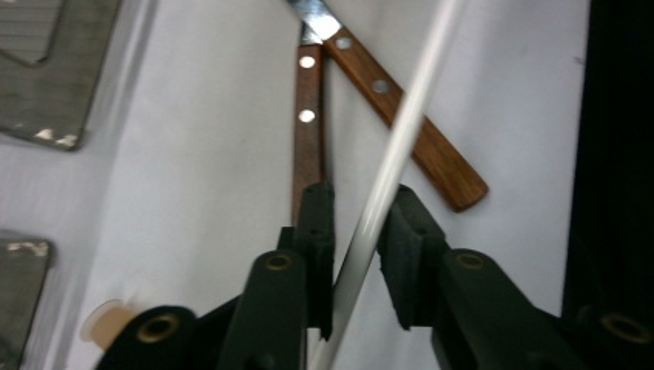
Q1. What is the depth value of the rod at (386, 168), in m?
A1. 0.095 m

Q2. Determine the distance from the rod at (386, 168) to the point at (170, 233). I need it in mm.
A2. 123 mm

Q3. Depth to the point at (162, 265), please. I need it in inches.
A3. 6.5 in

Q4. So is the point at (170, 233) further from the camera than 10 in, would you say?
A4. no

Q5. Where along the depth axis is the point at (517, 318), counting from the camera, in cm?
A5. 5.4 cm

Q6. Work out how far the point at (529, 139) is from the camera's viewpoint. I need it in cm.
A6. 13.5 cm

